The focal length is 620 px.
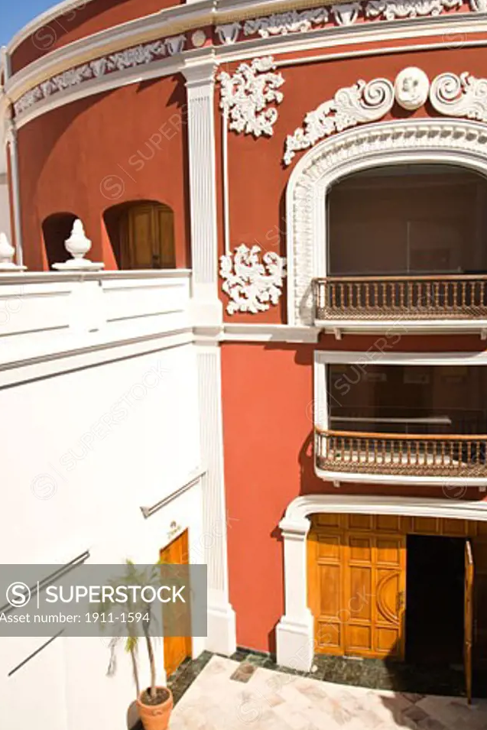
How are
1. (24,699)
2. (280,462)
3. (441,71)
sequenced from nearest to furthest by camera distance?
(24,699) < (441,71) < (280,462)

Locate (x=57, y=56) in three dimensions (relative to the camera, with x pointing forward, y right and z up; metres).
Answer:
(10.29, -3.12, 5.20)

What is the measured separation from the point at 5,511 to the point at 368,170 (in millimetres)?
6486

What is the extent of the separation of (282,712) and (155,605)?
232 centimetres

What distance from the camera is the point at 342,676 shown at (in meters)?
9.48

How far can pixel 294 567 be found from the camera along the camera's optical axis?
959 centimetres

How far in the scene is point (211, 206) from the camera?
920 centimetres

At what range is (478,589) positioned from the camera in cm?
959

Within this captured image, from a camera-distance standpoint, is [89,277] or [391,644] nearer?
[89,277]

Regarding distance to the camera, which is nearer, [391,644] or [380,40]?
[380,40]

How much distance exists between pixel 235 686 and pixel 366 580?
2529 mm

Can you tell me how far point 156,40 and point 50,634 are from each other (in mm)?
8250

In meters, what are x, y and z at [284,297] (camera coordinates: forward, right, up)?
(9.10, 0.61, 1.00)

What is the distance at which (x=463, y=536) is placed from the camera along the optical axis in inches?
371

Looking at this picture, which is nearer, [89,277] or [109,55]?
[89,277]

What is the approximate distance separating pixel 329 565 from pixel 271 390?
2.93 m

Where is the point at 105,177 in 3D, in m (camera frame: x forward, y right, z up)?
(10.14, -2.27, 3.09)

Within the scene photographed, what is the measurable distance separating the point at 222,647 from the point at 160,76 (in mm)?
8996

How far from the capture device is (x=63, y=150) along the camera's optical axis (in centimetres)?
1076

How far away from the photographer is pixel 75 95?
10.3m

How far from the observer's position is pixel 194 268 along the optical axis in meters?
9.45

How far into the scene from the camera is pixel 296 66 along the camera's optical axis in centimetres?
858

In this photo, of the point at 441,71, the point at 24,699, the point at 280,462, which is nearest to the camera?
the point at 24,699
